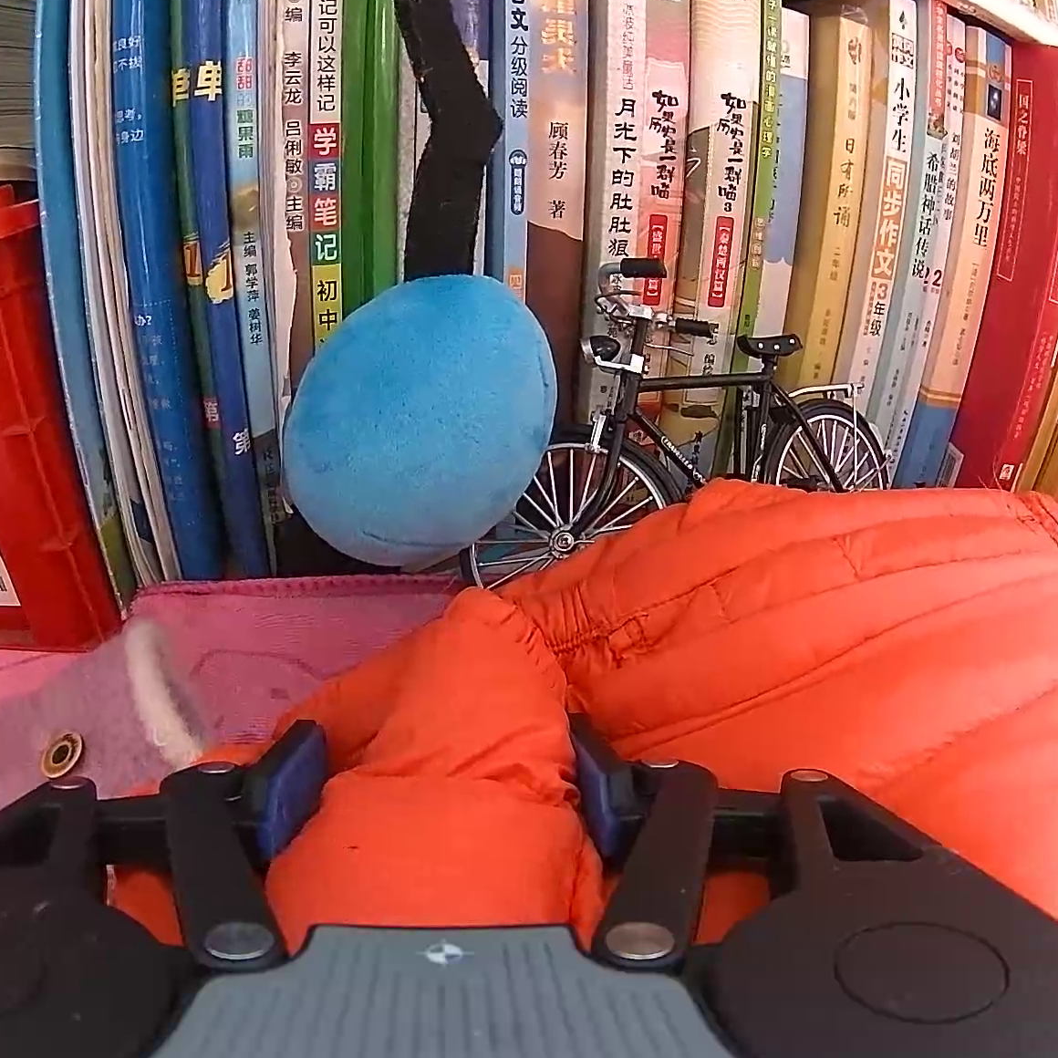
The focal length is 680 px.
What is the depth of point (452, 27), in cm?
12.5
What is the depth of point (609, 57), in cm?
15.2
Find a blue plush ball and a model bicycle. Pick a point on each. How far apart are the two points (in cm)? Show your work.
Blue plush ball: at (417, 429), depth ≈ 15.3 cm
Model bicycle: at (599, 482), depth ≈ 19.2 cm
Difference across the image ≈ 5.2 cm
Depth difference = 19.2 − 15.3 = 3.9 cm
Distance = √(difference across the image² + depth difference²) = √(5.2² + 3.9²) = 6.5 cm
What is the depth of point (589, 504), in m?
0.19
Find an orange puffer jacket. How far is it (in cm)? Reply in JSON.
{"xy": [857, 614], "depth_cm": 12.2}
